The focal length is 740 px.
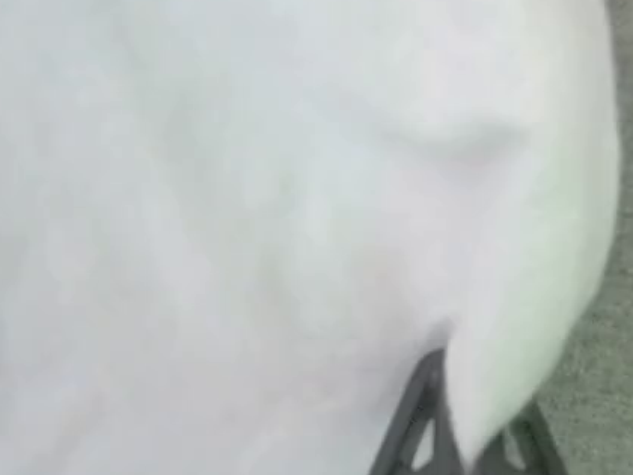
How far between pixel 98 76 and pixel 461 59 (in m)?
0.047

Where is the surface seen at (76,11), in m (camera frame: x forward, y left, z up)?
(0.105, 0.029, 0.028)

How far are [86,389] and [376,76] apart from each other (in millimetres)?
58

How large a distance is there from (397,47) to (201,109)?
27 millimetres

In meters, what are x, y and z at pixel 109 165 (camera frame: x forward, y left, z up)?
(0.107, 0.026, 0.009)

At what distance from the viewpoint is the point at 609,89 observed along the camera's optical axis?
0.094 m

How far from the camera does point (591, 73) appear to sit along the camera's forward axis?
3.67 inches

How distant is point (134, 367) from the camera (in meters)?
0.107

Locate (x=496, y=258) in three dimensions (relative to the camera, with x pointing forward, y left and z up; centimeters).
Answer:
(9.6, -2.4, -0.2)

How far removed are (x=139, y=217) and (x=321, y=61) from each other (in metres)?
0.032

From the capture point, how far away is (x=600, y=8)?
0.094 meters

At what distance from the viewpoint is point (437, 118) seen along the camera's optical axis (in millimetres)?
98

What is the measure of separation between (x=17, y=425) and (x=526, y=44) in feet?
0.280

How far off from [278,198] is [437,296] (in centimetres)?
2.5

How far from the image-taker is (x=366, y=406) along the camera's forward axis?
103 millimetres

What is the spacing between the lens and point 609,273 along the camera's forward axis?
98 millimetres

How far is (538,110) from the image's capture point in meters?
0.093

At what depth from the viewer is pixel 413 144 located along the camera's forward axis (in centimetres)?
10.0
